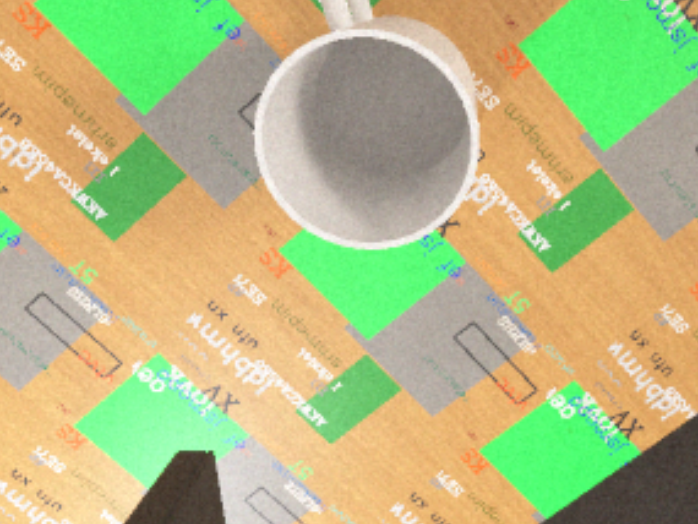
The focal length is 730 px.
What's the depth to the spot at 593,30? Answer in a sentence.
It's roughly 0.361 m from the lens.

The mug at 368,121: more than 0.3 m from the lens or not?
Yes.

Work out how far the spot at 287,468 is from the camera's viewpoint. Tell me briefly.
0.487 m, roughly.

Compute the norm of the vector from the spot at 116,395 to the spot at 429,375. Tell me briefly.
roughly 0.191 m

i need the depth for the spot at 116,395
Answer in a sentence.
I'd estimate 0.484 m.

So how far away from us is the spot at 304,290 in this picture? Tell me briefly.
0.440 m or so.

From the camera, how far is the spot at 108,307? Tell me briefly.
Close to 0.462 m.

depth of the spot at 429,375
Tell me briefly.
Maybe 0.449 m.

